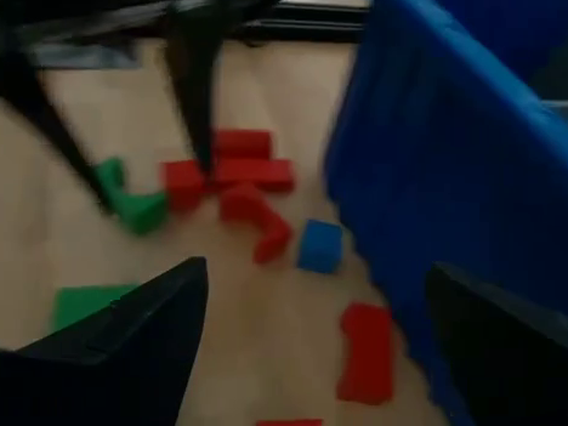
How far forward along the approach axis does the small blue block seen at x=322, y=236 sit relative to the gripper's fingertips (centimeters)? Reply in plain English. The fingertips would draw even with the small blue block seen at x=322, y=236 after a forward move of 19.4 cm.
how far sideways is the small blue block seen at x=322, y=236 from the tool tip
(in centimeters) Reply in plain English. The lateral move that lines the hand up with the small blue block seen at x=322, y=236 is 2.4 cm to the right.
